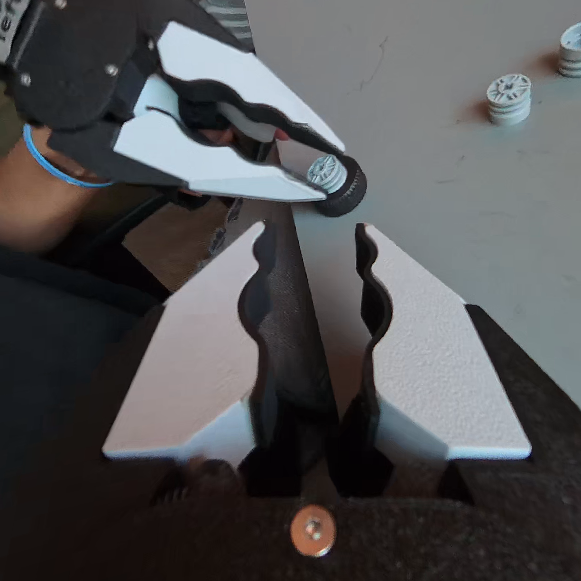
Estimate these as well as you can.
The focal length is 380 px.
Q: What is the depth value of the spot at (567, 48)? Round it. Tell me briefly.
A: Maybe 15 centimeters.
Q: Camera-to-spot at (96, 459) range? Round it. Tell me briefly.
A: That's 7 centimeters.
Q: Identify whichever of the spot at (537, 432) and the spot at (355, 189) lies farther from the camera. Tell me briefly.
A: I think the spot at (355, 189).
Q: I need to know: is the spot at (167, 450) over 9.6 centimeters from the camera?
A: No
